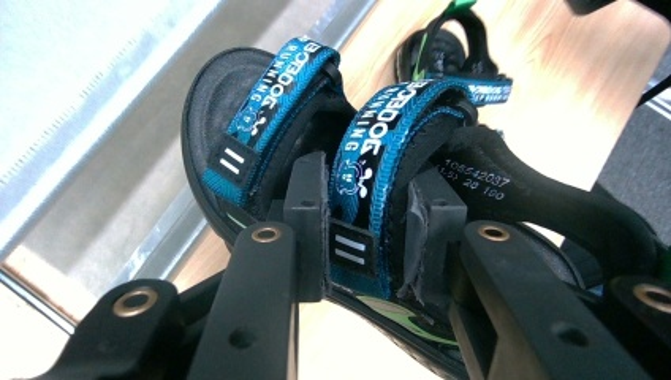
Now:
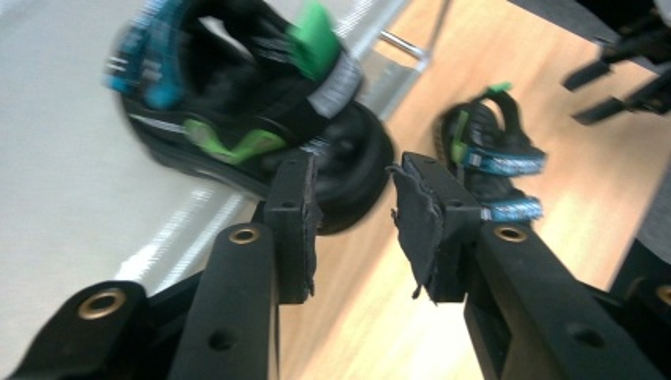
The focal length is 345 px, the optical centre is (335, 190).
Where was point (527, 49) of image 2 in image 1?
out of view
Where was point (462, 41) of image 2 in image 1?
out of view
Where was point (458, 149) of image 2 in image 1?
[417, 77]
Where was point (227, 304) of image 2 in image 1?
on the gripper
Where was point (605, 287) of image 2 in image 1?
hidden
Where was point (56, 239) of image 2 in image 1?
out of view
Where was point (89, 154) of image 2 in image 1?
out of view
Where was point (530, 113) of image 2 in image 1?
[501, 42]
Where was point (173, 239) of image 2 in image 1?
[27, 164]
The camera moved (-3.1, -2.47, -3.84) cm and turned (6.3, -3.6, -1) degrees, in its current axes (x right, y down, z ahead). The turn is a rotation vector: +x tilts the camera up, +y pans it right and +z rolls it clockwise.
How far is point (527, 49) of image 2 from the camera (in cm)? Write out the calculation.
Match in image 1: out of view, so can't triangulate
Depth by eye ≈ 45.6 cm
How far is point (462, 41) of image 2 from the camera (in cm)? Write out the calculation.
Match in image 1: out of view, so can't triangulate
Depth by eye ≈ 46.2 cm
